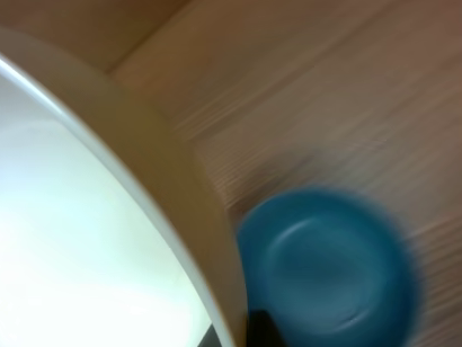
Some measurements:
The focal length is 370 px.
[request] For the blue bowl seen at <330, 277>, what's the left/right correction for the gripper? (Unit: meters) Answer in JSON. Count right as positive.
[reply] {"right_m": 0.089}
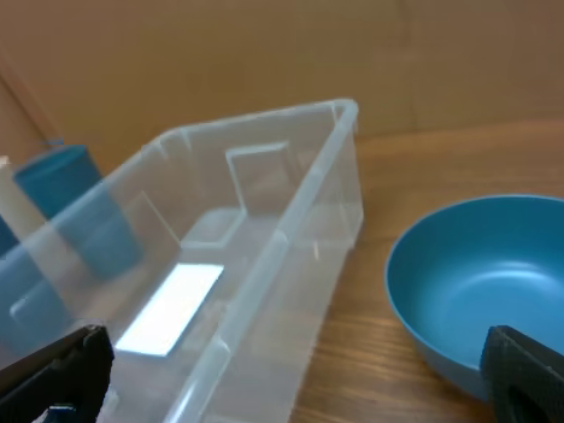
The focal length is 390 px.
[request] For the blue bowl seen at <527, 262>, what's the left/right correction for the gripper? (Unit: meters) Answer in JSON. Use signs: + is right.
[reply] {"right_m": 0.196}
